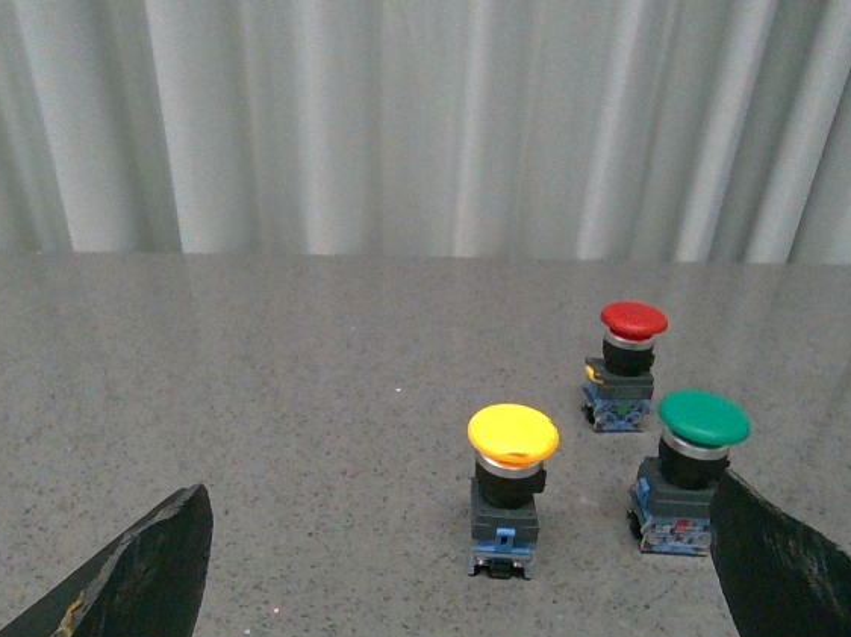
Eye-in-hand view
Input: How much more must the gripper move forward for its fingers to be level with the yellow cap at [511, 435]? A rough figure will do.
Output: Looks like 13 centimetres.
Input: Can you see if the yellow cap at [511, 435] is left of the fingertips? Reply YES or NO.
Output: NO.
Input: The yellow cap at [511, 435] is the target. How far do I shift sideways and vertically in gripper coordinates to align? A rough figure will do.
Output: Shift 4 centimetres right and 8 centimetres down.
